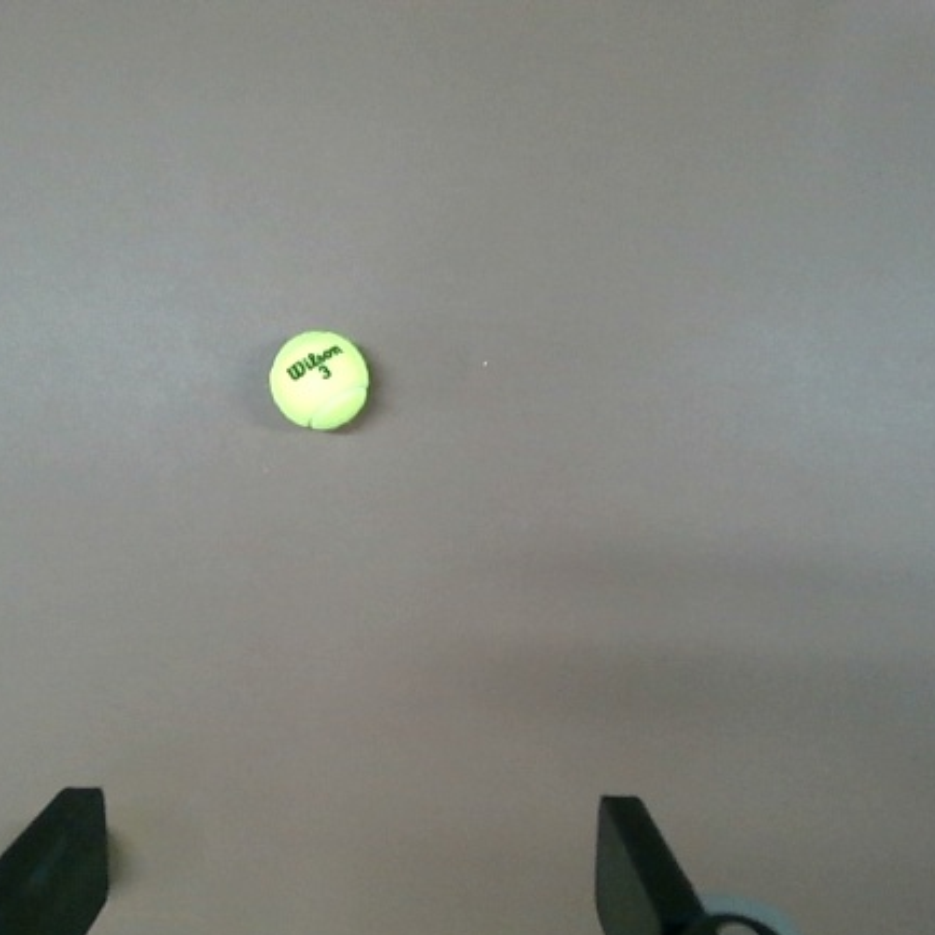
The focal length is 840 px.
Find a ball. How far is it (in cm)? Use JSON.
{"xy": [319, 378], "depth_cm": 56.9}
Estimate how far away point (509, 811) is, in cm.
66.7
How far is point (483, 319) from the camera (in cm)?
62.5
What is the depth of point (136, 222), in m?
0.61
